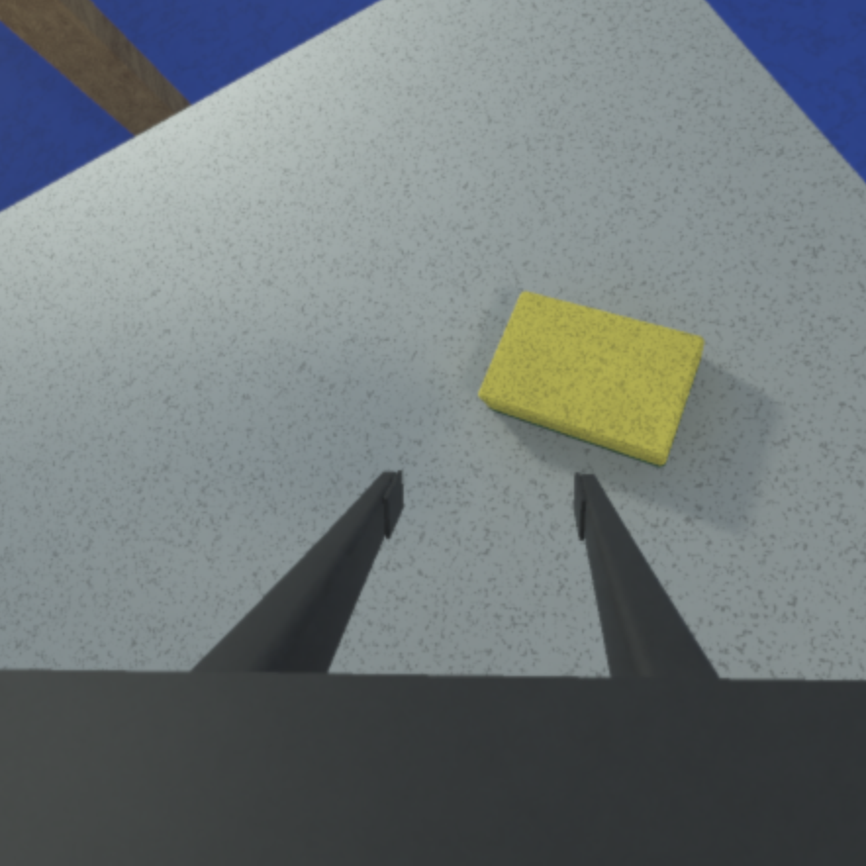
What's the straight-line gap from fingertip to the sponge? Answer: 11.4 centimetres
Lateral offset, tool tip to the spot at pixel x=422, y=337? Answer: Left by 4.9 centimetres
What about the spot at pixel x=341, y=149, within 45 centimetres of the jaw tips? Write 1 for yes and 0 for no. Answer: 1
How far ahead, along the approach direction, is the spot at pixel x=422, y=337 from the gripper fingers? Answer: 16.6 centimetres
